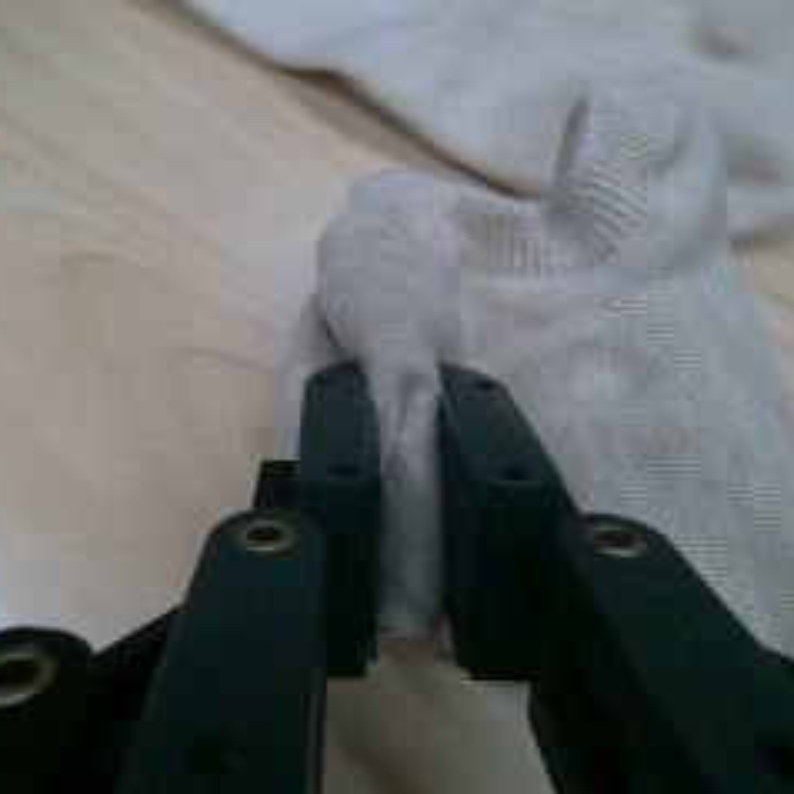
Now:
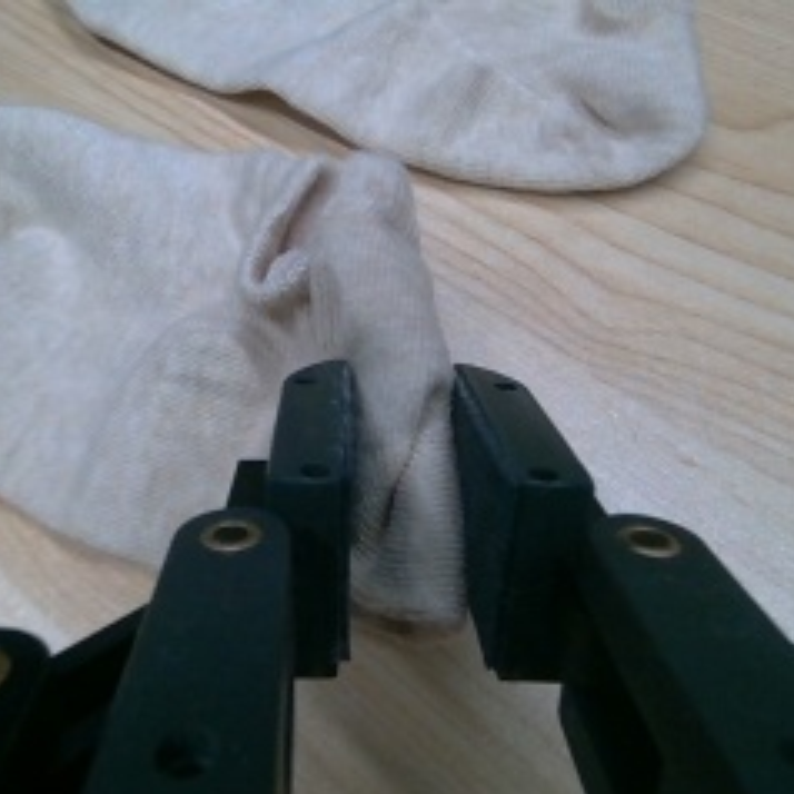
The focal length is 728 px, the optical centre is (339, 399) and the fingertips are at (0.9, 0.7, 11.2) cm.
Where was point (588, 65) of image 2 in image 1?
[701, 94]
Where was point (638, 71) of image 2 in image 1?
[756, 109]
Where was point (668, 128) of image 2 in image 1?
[783, 179]
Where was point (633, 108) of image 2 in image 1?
[747, 151]
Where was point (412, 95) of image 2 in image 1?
[499, 99]
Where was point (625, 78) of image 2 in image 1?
[741, 115]
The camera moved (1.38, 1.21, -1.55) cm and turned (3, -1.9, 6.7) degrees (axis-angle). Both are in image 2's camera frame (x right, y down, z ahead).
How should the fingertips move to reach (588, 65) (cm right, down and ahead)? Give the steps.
Match in image 1: (701, 94)
Lens distortion: small
Without the rotation = (701, 94) rotated by (-3, 1.9, -6.7) degrees = (687, 92)
Disparity in x = 687 - 588 = 99 px
Pixels from centre = 687 - 339 = 348 px
Depth = (focal length * move right - pixels from centre * move ahead) / disparity = (728 * 1.38 - 348 * (-1.55)) / 99 = (1004.64 - (-539.4)) / 99 = 1544.04 / 99 = 15.6 cm
Right of the camera = (x - centre x) * depth / focal length = (588 - 339) * 15.6 / 728 = 5.3 cm
Down from the camera = (y - centre y) * depth / focal length = (65 - 399) * 15.6 / 728 = -7.2 cm
From the fingertips = (right, down, depth) - fingertips = (5.3, -7.2, 15.6) - (0.9, 0.7, 11.2) = (4.4, -7.9, 4.4) cm
Is that point where the fingertips would close? no
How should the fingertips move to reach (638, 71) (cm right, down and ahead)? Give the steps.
Match in image 1: (756, 109)
Lens distortion: small
Without the rotation = (756, 109) rotated by (-3, 1.9, -6.7) degrees = (745, 100)
Disparity in x = 745 - 638 = 107 px
Pixels from centre = 745 - 339 = 406 px
Depth = (focal length * move right - pixels from centre * move ahead) / disparity = (728 * 1.38 - 406 * (-1.55)) / 107 = (1004.64 - (-629.3)) / 107 = 1633.94 / 107 = 15.3 cm
Right of the camera = (x - centre x) * depth / focal length = (638 - 339) * 15.3 / 728 = 6.3 cm
Down from the camera = (y - centre y) * depth / focal length = (71 - 399) * 15.3 / 728 = -6.9 cm
From the fingertips = (right, down, depth) - fingertips = (6.3, -6.9, 15.3) - (0.9, 0.7, 11.2) = (5.4, -7.6, 4.1) cm
Is that point where the fingertips would close? no
